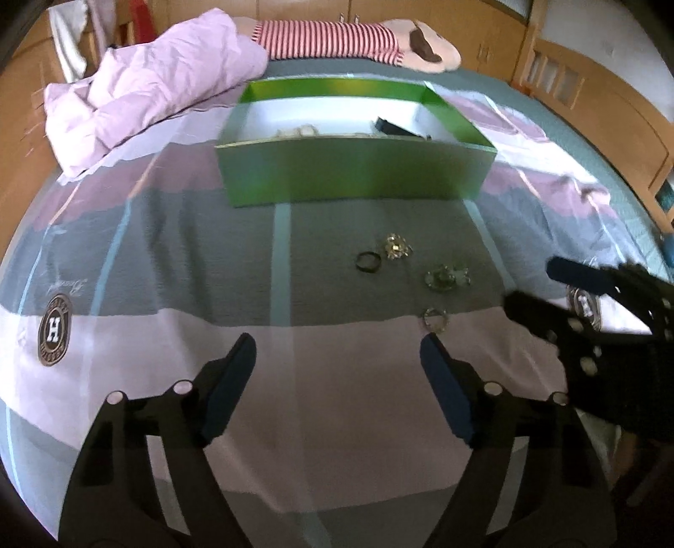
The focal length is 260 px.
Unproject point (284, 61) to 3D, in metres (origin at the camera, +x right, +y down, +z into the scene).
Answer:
(-0.174, -0.678, 0.641)

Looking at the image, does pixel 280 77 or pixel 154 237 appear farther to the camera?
pixel 280 77

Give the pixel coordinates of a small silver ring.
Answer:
(436, 318)

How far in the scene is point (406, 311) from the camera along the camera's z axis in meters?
0.19

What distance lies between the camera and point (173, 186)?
25.2 centimetres

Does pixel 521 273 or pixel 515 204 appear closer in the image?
pixel 521 273

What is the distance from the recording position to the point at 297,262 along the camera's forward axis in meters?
0.21

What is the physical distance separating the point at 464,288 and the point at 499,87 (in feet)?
4.09

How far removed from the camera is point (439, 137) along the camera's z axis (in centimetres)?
31.3

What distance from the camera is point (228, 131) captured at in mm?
211

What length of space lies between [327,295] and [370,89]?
1.045 feet

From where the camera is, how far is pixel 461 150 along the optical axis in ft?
0.68

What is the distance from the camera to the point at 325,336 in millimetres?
175

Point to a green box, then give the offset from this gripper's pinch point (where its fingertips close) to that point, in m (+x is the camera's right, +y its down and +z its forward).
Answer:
(354, 177), offset (0.016, -0.117, 0.097)

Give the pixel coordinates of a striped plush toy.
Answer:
(349,42)

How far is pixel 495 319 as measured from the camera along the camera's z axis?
187 millimetres

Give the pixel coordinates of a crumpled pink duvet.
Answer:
(143, 92)

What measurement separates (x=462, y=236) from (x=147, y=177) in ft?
1.28

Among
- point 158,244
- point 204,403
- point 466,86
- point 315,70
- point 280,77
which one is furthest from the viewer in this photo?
point 466,86

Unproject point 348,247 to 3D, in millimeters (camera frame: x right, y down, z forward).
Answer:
(10, -17, 219)

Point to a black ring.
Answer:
(368,261)
